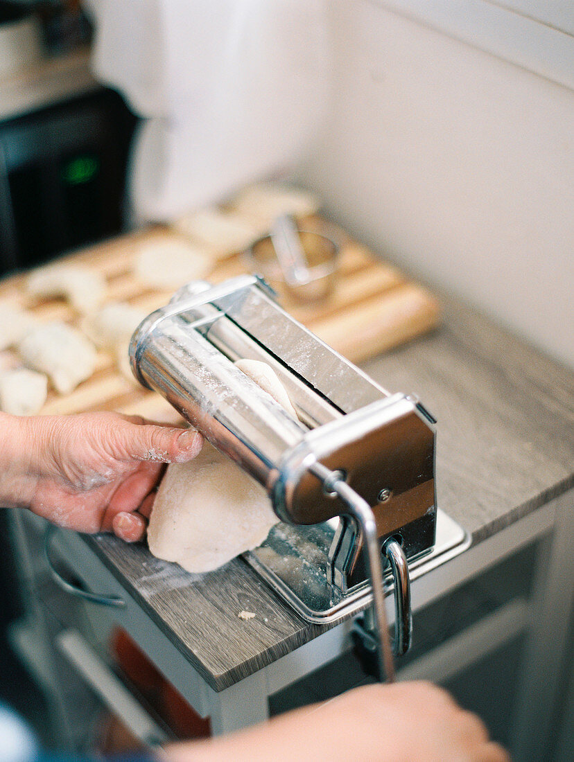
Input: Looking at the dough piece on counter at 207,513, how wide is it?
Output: around 72 millimetres
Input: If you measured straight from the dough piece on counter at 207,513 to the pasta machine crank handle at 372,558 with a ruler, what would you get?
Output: around 115 millimetres
